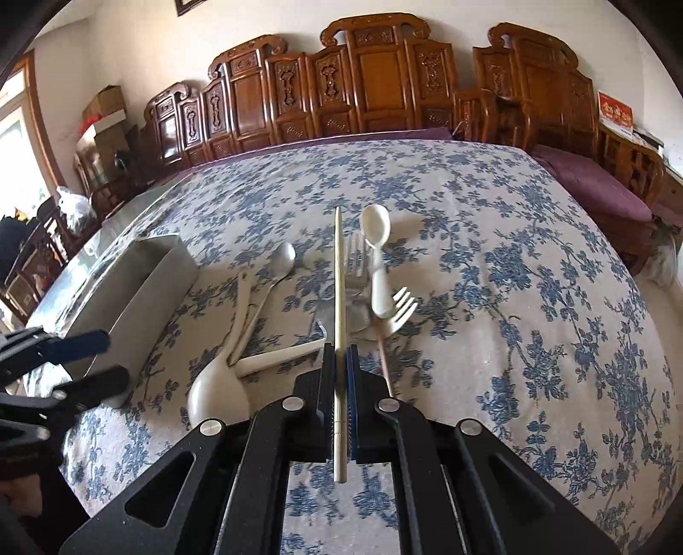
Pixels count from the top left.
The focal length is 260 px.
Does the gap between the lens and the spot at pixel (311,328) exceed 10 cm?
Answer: Yes.
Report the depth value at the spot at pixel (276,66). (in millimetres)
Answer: That's 963 mm.
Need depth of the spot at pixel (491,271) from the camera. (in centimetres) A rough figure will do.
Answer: Close to 22 cm.
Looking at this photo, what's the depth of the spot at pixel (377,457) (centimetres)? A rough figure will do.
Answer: The depth is 7 cm.
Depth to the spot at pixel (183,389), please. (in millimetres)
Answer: Depth: 182 mm.
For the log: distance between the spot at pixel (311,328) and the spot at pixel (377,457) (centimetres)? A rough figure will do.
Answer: approx 15 cm
